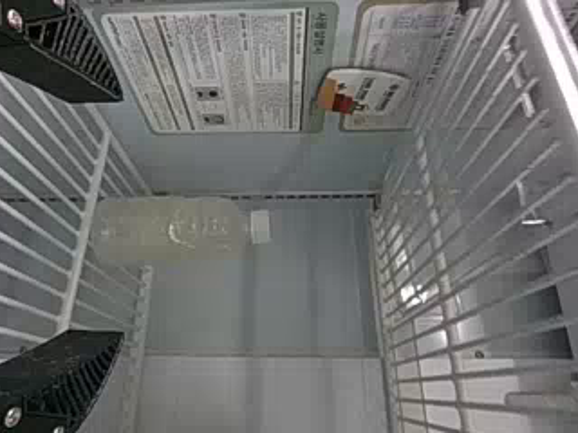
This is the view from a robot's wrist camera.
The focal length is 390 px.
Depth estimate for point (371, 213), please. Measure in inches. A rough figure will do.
19 in.
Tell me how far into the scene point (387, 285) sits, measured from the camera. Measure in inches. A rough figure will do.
18 in.
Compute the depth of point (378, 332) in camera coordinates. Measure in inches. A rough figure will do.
18 in.
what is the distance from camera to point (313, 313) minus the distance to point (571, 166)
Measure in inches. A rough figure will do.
13 in.
